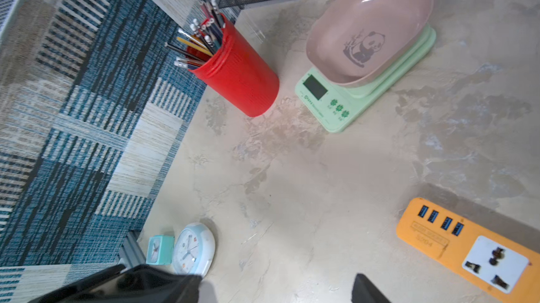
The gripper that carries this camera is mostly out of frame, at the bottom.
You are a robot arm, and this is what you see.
Lining my fingers up with the orange power strip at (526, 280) takes a sideways move of 21.6 cm to the right.
To face the scale at (336, 104) head-on, the arm should shift in its camera frame up.
The lateral and vertical move bringing the gripper in line with the red cup is 7.1 cm to the left and 6.6 cm up.
The axial distance from the jaws to the orange power strip is 6.2 cm.
The picture puts the scale at (336, 104) at a depth of 33.6 cm.
In this image, the scale at (336, 104) sits on the gripper's right.
